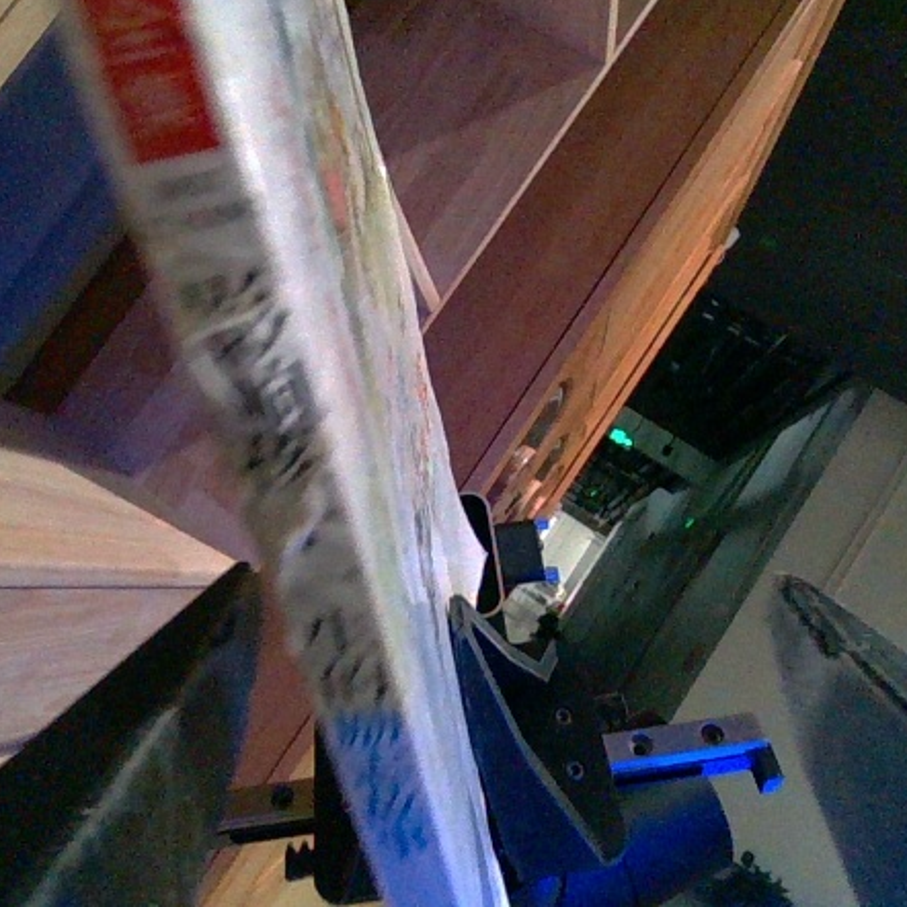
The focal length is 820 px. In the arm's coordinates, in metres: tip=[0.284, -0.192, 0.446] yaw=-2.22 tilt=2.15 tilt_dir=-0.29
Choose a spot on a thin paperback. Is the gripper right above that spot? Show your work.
Thin paperback: at (280, 392)
Spot straight below the gripper: (383, 839)
Offset right in the picture ~ -0.031 m
Offset up in the picture ~ -0.032 m (measured parallel to the ground, though from here the point appears above the landing spot)
Picture right, in the arm's axes = (cos(yaw), sin(yaw)) = (cos(-2.22), sin(-2.22)) = (-0.605, -0.797)
Picture up, in the arm's axes = (-sin(yaw), cos(yaw)) = (0.797, -0.605)
Move = offset right * picture right + offset up * picture up = -0.031 * (-0.605, -0.797) + (-0.032) * (0.797, -0.605) = (-0.007, 0.044) m
Target = tip + move = (0.284, -0.192) + (-0.007, 0.044) = (0.277, -0.148) m
Length of the move = sqrt((-0.007)**2 + 0.044**2) = 0.045 m
Lined up (within 0.02 m)? 0.045 >= 0.02, so no
